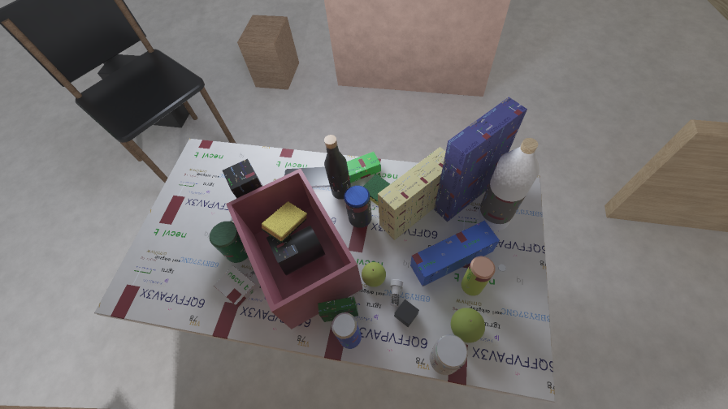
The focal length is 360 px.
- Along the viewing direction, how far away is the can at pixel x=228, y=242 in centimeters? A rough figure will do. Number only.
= 89
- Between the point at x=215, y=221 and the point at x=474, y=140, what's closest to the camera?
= point at x=474, y=140
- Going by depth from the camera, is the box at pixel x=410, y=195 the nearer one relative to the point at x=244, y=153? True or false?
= True
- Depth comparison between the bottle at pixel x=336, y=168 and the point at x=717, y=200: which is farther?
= point at x=717, y=200
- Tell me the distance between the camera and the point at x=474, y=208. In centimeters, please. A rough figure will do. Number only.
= 102
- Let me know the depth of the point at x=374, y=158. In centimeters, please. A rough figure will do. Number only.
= 108
